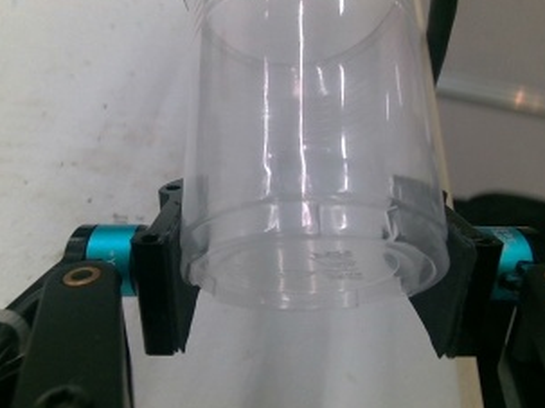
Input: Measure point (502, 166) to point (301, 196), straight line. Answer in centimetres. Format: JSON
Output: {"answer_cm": 115}
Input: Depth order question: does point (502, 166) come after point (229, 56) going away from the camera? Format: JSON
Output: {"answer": true}
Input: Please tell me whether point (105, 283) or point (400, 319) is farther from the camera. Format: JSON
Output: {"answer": "point (400, 319)"}
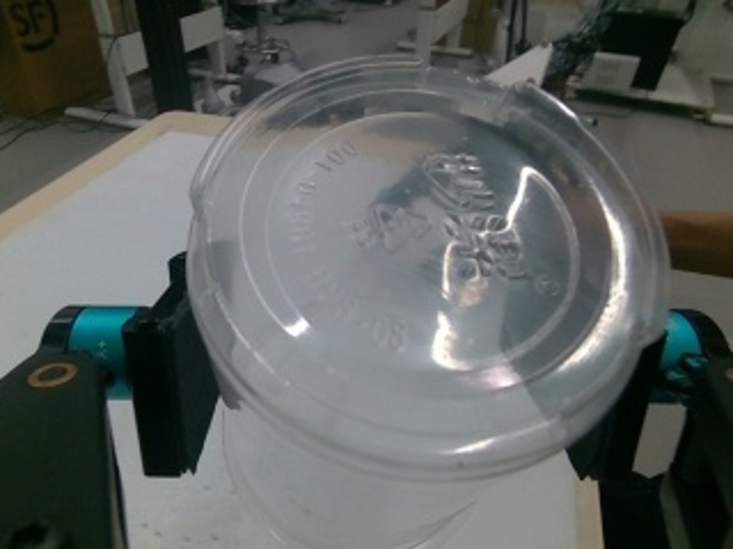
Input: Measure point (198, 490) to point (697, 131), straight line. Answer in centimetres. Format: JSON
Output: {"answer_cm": 302}
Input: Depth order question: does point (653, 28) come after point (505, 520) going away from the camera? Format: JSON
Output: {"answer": true}
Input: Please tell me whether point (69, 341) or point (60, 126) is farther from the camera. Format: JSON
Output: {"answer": "point (60, 126)"}
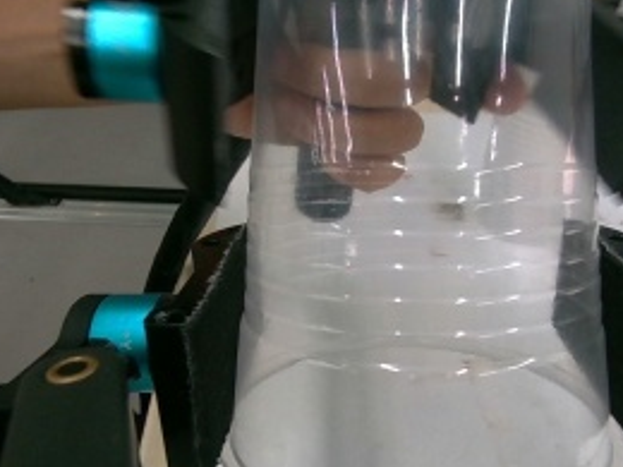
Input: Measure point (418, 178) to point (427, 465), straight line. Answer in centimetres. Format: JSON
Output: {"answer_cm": 4}
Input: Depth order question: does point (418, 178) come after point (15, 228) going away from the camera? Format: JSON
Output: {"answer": false}
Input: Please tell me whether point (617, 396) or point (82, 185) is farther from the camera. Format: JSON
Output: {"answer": "point (82, 185)"}
